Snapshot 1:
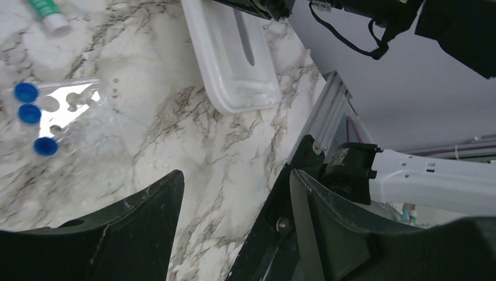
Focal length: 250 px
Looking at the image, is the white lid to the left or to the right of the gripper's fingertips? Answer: Left
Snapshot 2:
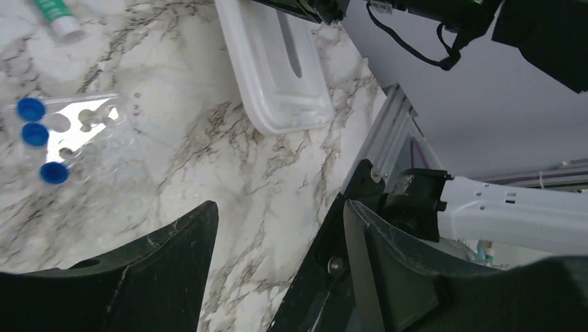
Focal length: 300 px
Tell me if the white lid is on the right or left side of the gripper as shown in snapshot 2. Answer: Left
